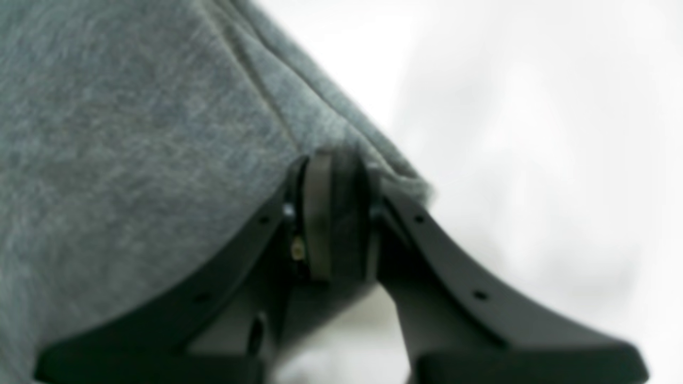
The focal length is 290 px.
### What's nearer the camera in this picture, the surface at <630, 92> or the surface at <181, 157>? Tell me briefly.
The closer one is the surface at <181, 157>.

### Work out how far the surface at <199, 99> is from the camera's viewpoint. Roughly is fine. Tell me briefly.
Roughly 126 mm from the viewpoint.

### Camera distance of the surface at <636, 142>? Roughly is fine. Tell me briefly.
141 mm, roughly.

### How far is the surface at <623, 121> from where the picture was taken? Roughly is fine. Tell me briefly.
Somewhere near 143 mm.

